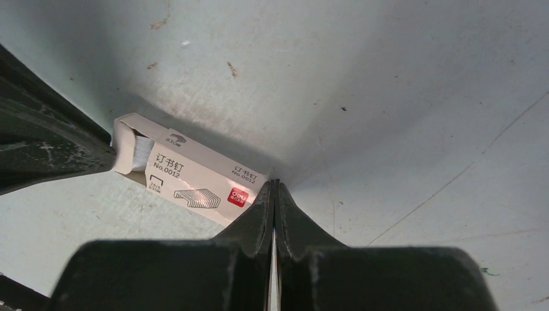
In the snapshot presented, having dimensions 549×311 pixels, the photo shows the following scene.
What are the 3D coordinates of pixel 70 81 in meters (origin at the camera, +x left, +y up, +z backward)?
(0.101, 0.036, -0.134)

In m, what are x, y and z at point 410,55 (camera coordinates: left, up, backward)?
(-0.055, 0.042, -0.115)

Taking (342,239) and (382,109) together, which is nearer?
(382,109)

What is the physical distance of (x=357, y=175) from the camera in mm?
144

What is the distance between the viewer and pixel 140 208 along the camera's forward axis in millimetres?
168

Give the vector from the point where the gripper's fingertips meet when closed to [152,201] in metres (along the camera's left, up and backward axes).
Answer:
(0.072, -0.010, -0.015)

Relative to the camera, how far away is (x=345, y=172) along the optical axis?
0.144 m

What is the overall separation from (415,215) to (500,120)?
0.061 metres

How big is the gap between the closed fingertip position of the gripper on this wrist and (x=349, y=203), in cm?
4.2

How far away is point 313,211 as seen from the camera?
0.516 feet

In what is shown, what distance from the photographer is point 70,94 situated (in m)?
0.138

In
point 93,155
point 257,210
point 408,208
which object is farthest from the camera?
point 408,208

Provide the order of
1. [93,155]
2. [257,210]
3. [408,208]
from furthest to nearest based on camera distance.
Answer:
[408,208] > [93,155] > [257,210]

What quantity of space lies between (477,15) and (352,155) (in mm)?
75

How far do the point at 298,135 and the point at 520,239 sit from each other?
13.8cm

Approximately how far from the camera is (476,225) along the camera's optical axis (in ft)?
0.499

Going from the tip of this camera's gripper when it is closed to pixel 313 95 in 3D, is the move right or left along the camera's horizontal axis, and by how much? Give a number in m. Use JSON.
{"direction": "right", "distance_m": 0.018}

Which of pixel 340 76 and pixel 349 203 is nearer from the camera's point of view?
pixel 340 76

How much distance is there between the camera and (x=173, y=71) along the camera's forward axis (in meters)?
0.128

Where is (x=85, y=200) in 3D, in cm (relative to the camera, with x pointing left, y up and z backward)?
(11.8, -2.8, -17.0)

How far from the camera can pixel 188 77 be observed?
0.128 metres

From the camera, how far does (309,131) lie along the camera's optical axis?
5.33 inches

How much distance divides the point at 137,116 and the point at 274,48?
7.3cm

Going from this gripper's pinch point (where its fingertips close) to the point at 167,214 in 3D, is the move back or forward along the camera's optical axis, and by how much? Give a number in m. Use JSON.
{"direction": "forward", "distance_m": 0.019}

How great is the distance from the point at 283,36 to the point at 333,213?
96 millimetres
